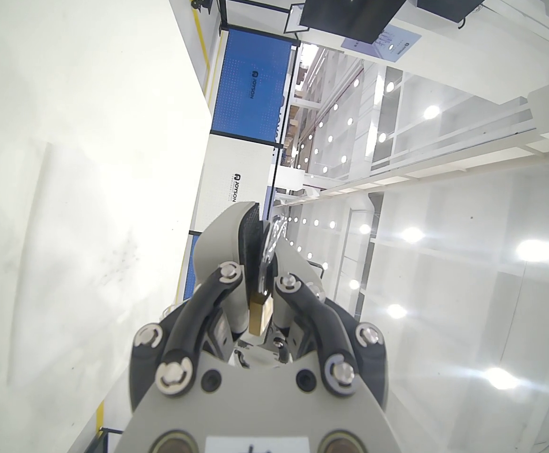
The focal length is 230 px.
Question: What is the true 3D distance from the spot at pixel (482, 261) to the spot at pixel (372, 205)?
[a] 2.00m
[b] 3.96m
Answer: b

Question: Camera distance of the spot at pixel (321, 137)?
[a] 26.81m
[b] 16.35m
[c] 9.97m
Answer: c

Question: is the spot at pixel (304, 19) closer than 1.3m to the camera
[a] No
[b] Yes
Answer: a

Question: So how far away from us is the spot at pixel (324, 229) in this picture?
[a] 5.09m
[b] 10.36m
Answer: b

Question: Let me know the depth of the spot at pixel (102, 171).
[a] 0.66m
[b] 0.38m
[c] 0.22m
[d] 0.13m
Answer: c

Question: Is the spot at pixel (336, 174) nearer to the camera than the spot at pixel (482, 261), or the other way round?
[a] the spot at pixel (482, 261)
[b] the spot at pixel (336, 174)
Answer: a

